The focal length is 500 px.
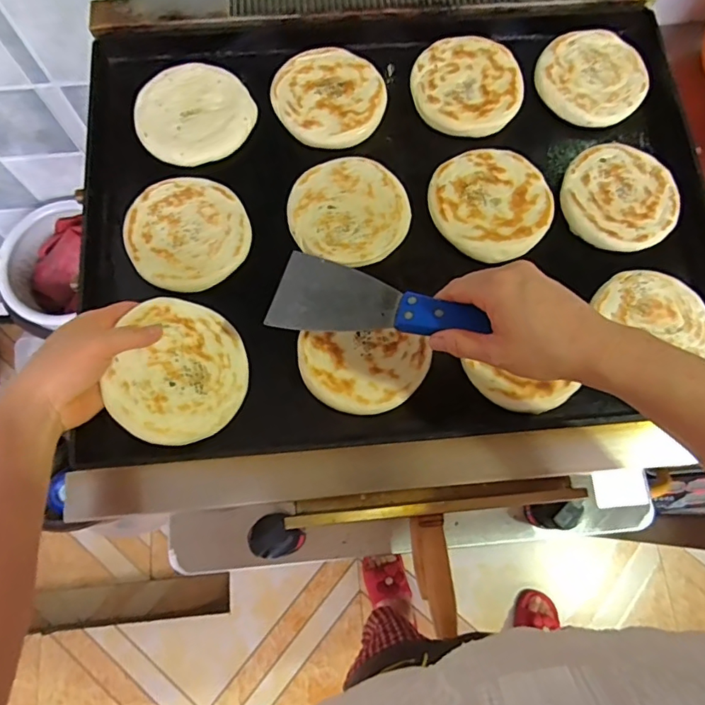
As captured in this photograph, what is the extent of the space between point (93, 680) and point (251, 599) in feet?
1.316

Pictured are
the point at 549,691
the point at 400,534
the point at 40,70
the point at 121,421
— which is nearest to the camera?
the point at 549,691

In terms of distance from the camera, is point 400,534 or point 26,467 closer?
point 26,467

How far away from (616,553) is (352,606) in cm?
68.8

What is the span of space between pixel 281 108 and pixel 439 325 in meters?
0.346

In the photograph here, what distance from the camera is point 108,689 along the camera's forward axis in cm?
116.0

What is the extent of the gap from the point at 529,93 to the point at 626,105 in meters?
0.112

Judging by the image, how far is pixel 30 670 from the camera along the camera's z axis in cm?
116.7

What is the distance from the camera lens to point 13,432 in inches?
13.59

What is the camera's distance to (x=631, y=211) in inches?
21.24

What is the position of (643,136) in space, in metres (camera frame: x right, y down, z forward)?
(0.334, -0.247, 0.583)

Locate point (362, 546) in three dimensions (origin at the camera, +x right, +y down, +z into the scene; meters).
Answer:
(0.014, 0.254, 0.650)

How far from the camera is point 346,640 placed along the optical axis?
3.978 feet

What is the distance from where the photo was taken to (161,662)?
1181mm

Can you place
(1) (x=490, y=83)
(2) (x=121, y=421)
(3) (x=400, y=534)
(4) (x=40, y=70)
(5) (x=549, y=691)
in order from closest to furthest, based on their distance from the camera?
(5) (x=549, y=691) → (2) (x=121, y=421) → (1) (x=490, y=83) → (3) (x=400, y=534) → (4) (x=40, y=70)

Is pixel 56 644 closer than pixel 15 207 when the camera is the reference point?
No

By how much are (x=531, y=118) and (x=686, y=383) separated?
0.410 m

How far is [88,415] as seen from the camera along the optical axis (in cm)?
41.8

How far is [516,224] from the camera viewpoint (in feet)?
1.749

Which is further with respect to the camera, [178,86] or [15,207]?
[15,207]

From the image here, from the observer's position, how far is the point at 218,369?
47.7cm

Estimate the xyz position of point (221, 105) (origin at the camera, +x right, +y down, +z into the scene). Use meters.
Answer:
(-0.146, -0.275, 0.581)

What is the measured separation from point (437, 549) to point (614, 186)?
427 millimetres
